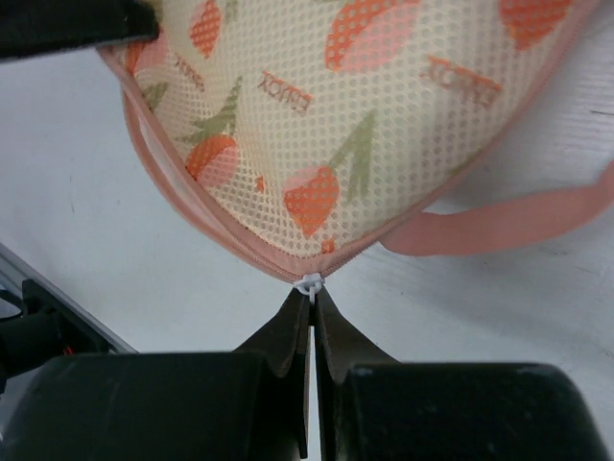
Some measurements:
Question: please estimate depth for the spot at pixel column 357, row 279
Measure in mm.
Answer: 219 mm.

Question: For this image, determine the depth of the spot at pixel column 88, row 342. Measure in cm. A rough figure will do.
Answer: 41 cm.

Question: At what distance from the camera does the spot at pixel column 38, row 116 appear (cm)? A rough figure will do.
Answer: 42 cm.

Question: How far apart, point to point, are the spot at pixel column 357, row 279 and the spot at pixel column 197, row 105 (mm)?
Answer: 126 mm.

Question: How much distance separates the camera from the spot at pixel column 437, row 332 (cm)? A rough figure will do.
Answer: 20 cm.

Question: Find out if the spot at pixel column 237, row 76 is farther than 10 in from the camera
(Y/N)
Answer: N.

